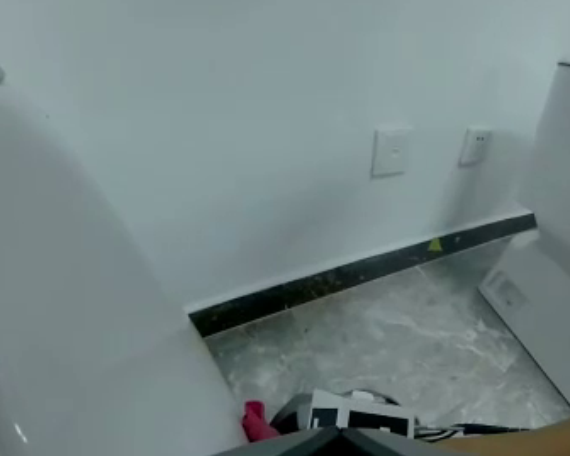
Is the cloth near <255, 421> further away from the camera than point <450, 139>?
No
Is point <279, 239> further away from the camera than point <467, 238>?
No
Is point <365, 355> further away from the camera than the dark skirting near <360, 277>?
No
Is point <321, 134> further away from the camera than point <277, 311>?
No
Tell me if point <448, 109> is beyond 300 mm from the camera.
Yes
